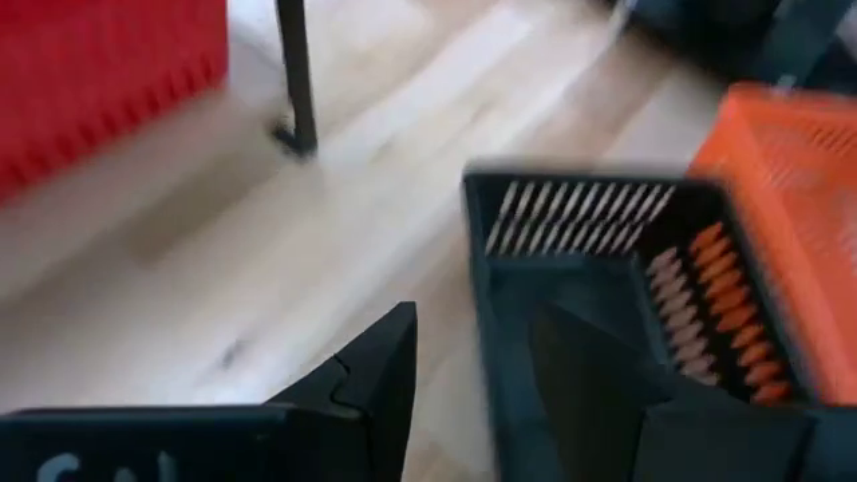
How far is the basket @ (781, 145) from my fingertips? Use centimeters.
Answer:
21.3cm
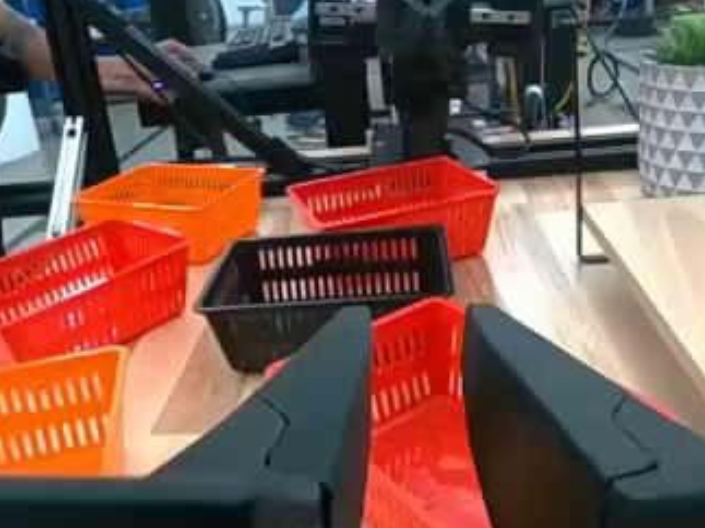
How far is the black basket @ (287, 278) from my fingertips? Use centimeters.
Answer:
44.4cm
